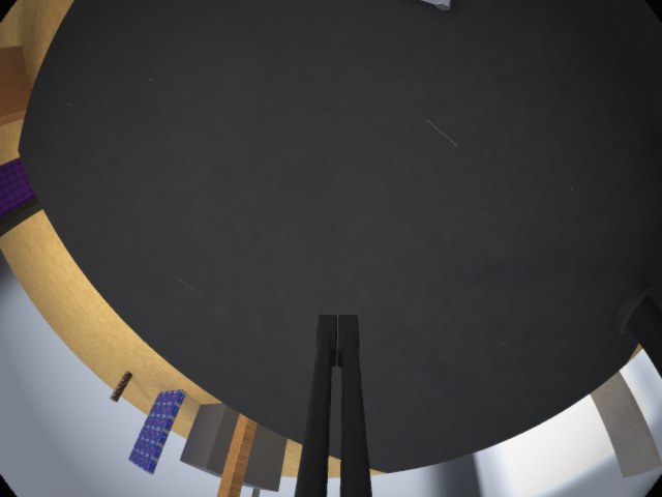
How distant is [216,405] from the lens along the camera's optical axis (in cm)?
160.8

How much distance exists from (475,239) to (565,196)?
0.277 ft

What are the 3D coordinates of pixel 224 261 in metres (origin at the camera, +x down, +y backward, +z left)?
(0.009, -0.164, 0.074)

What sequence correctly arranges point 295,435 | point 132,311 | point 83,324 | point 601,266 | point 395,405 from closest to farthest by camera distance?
point 601,266 < point 132,311 < point 395,405 < point 295,435 < point 83,324

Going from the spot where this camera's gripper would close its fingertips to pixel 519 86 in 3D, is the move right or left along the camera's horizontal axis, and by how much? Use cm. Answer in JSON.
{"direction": "right", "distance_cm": 10.6}

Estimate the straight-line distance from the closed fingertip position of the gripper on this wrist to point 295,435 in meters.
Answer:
0.352

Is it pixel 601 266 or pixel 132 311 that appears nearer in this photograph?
pixel 601 266

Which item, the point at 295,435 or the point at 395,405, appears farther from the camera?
the point at 295,435

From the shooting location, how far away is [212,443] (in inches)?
49.48

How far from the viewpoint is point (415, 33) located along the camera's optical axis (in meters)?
0.088

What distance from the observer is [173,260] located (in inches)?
6.59

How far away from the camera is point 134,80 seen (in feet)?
0.330

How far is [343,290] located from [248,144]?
0.111 meters

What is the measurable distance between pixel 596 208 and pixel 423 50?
7.31 inches

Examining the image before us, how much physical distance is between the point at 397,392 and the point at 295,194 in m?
0.235

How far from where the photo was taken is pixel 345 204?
139 millimetres

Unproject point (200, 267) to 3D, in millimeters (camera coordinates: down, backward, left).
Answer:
(14, -168, 98)

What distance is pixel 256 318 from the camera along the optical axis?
18.9cm

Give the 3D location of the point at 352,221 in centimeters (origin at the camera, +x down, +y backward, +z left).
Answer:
(-1.6, -14.3, -1.2)

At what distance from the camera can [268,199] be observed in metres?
0.140

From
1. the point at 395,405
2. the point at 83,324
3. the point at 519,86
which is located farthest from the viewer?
the point at 83,324

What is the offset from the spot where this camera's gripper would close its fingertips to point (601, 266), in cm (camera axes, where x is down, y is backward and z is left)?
(-2.1, -2.0, -26.9)

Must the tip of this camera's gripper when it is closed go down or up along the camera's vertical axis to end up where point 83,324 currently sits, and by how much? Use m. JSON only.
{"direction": "down", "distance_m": 0.668}

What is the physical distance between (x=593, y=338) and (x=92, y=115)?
24.29 inches

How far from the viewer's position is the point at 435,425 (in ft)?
0.967

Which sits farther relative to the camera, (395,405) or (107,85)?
(395,405)
